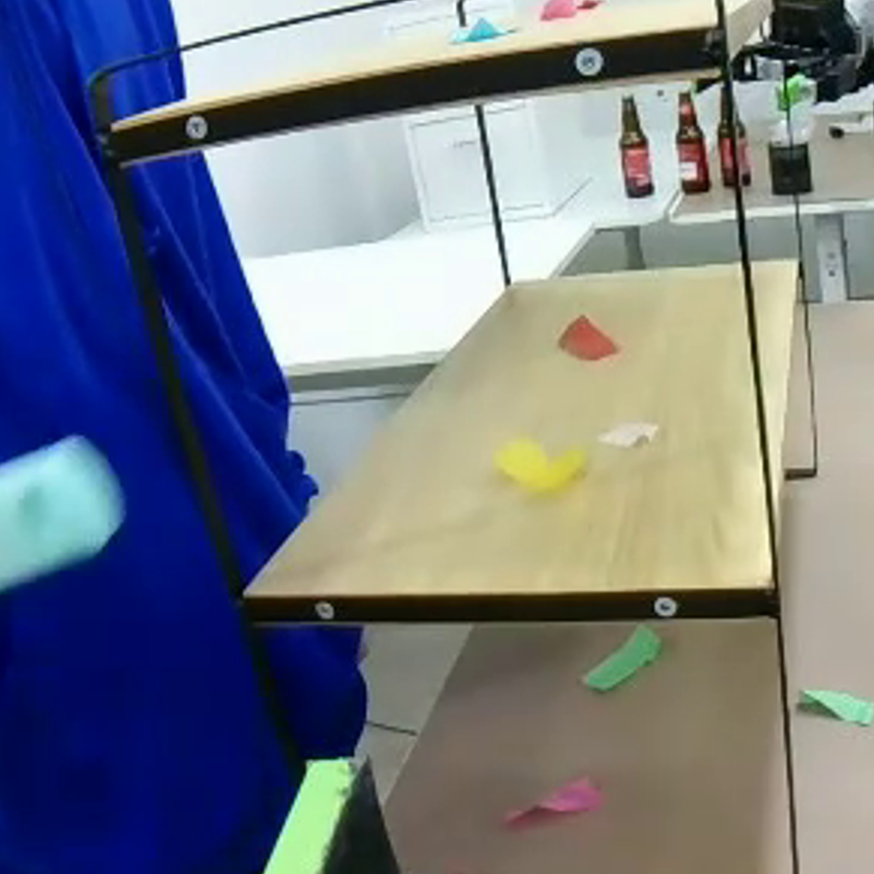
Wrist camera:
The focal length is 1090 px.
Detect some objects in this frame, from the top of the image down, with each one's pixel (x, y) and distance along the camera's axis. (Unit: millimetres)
1. brown glass bottle: [635, 154]; 2030 mm
2. red paper scrap: [581, 337]; 600 mm
3. yellow paper scrap: [530, 467]; 451 mm
4. green paper scrap: [644, 647]; 610 mm
5. red paper scrap: [578, 797]; 500 mm

